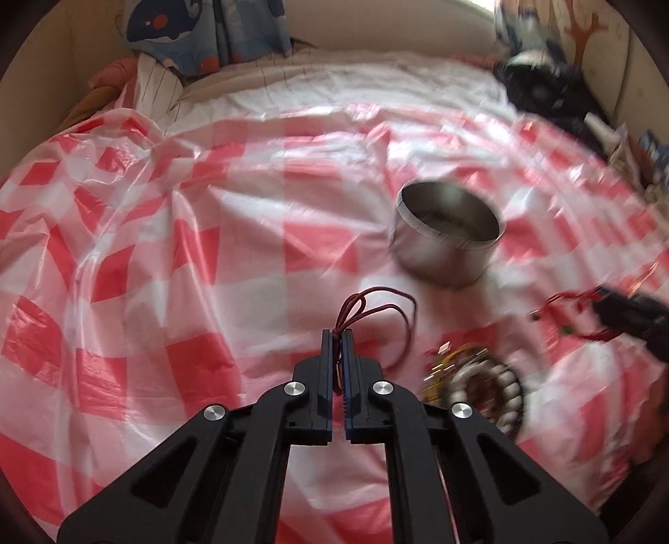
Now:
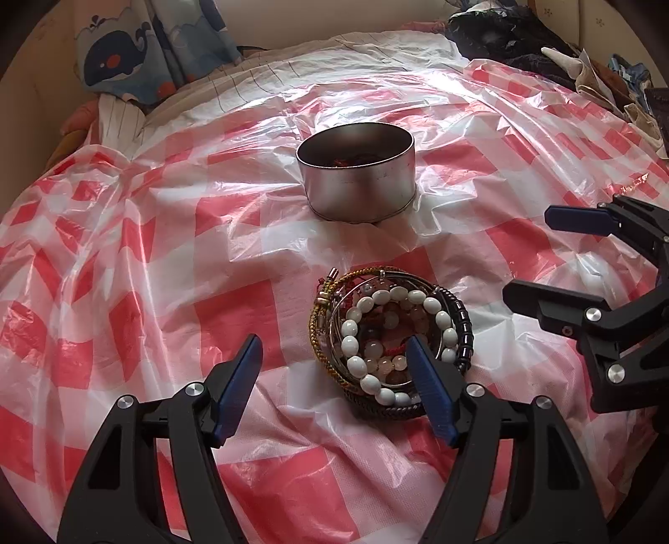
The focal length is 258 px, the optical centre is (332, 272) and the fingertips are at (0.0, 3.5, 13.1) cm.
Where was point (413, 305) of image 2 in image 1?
[488, 377]
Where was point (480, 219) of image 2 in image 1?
[534, 302]
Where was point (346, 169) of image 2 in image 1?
[448, 236]
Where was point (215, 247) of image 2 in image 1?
[312, 292]
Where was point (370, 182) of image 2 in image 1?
[464, 253]
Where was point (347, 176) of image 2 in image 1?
[447, 243]
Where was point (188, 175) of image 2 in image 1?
[259, 184]
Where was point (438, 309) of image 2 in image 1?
[507, 383]
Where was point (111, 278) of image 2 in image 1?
[164, 296]
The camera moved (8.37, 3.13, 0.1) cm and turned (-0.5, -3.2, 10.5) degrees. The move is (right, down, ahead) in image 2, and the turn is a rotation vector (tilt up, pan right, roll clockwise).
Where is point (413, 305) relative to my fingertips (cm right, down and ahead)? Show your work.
In image 1: (488, 377)
Lens distortion: too large to triangulate
Depth by eye: about 13.8 cm
Right of the camera: about 4.5 cm
Down from the camera: about 1.8 cm
From the fingertips = (right, down, depth) - fingertips = (4.5, 1.8, 13.8) - (0.0, 3.5, 13.1) = (4.5, -1.7, 0.7) cm
Would the fingertips close on that exact spot? maybe
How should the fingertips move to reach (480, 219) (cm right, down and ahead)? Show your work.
In image 1: (534, 302)
Lens distortion: too large to triangulate
Depth by eye: about 17.5 cm
Right of the camera: about 11.6 cm
Down from the camera: about -4.1 cm
From the fingertips = (right, down, depth) - fingertips = (11.6, -4.1, 17.5) - (0.0, 3.5, 13.1) = (11.6, -7.6, 4.4) cm
Would the fingertips close on that exact spot? no
